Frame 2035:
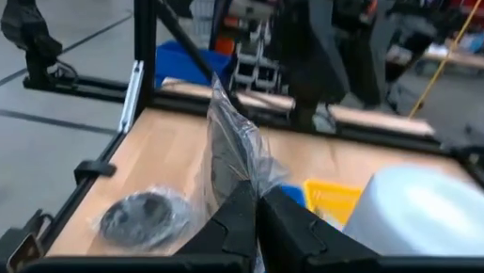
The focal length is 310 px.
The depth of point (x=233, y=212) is 78 mm.
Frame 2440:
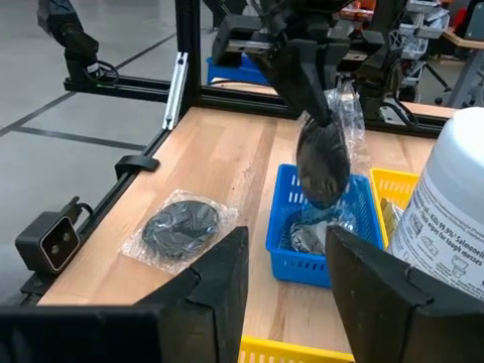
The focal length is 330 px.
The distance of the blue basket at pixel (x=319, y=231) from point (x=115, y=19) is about 5293 mm.
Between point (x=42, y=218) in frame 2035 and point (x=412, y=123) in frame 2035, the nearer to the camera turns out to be point (x=42, y=218) in frame 2035.
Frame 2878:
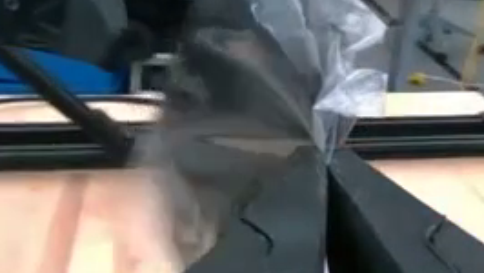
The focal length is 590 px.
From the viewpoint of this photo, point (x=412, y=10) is 2592 mm away.
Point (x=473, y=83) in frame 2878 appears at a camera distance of 3086 mm.
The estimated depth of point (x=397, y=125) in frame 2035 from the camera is 816 mm.
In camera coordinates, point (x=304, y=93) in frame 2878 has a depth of 118 mm.
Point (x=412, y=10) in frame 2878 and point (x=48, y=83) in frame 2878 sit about 2273 mm from each other.
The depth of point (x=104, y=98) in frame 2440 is 2744 mm.
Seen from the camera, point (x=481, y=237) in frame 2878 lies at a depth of 582 mm.
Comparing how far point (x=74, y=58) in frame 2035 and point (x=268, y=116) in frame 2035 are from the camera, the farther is point (x=74, y=58) in frame 2035.
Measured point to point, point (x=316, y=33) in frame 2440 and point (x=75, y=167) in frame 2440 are 1947 mm apart.
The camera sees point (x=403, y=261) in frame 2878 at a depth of 65 mm.
